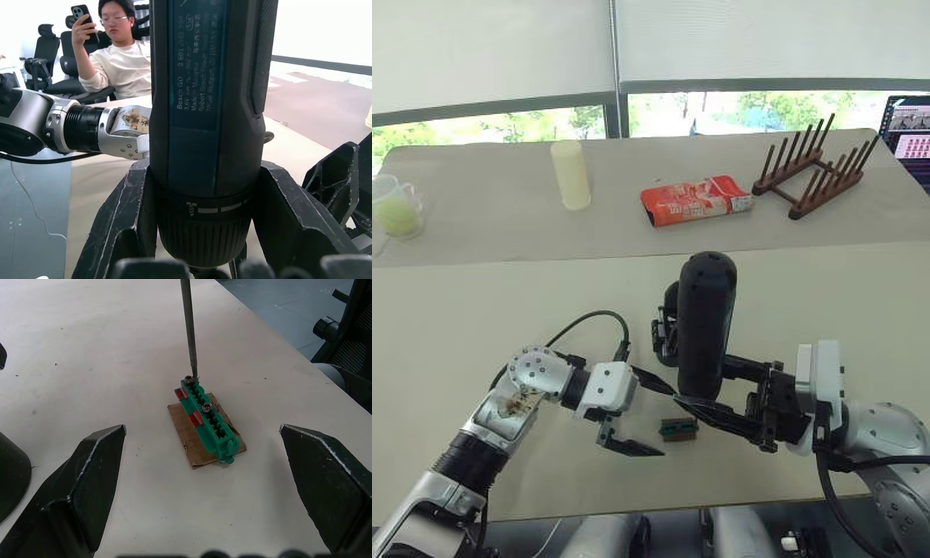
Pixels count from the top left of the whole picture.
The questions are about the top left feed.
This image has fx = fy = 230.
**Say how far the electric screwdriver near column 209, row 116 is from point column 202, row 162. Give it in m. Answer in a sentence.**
It's about 0.014 meters.

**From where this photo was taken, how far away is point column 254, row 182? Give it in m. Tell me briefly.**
0.076 meters or so.

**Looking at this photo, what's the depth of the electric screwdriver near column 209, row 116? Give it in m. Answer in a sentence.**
The camera is 0.062 meters from the electric screwdriver near column 209, row 116.

